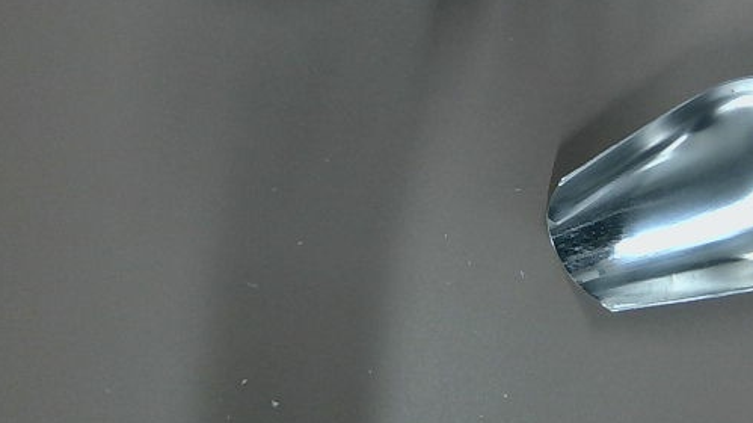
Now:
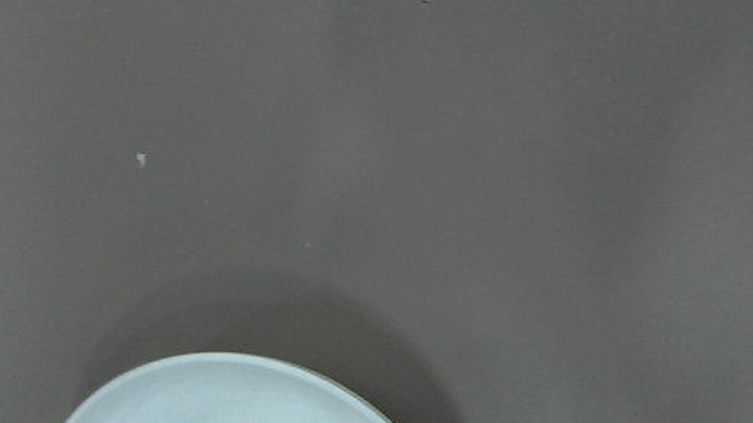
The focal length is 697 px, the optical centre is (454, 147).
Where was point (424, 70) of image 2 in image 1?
out of view
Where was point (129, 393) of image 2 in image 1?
out of view
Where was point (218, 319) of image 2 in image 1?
out of view
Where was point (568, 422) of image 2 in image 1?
out of view
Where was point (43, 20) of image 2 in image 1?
out of view
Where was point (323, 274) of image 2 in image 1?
out of view
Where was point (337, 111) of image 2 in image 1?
out of view
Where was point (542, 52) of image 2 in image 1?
out of view
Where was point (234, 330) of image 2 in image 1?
out of view
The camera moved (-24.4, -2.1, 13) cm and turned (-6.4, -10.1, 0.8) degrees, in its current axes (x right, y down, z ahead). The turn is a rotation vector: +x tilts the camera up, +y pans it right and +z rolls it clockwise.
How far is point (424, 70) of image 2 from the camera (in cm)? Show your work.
Match in image 1: out of view, so can't triangulate
Depth by eye ~ 27.5 cm
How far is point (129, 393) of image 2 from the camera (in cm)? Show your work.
Match in image 1: out of view, so can't triangulate
Depth by eye ~ 29.0 cm
